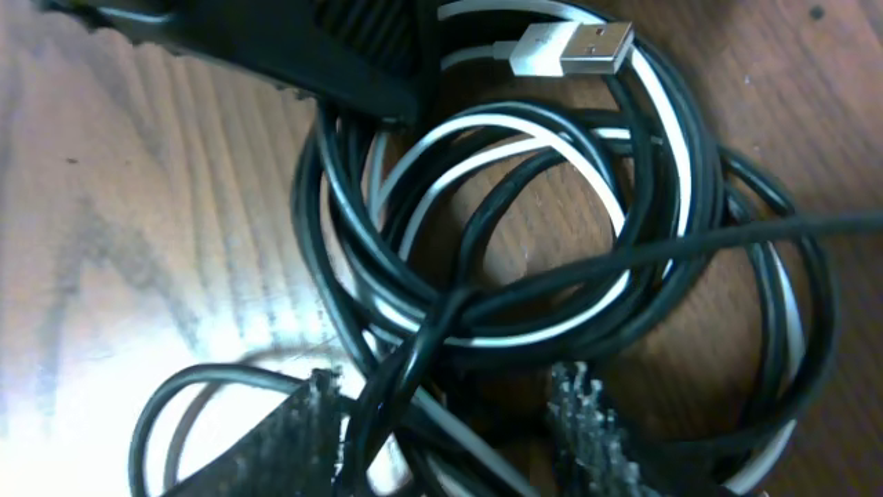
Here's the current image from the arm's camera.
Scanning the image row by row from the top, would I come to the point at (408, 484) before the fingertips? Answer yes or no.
No.
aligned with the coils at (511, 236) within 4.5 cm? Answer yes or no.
Yes.
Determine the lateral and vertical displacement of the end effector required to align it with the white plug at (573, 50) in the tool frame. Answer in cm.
3.0 cm to the right; 7.0 cm up.
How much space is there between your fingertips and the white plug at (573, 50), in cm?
8.5 cm.
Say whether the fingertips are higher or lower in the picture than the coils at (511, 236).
Lower.
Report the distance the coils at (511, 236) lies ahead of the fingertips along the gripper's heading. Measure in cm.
4.2 cm.
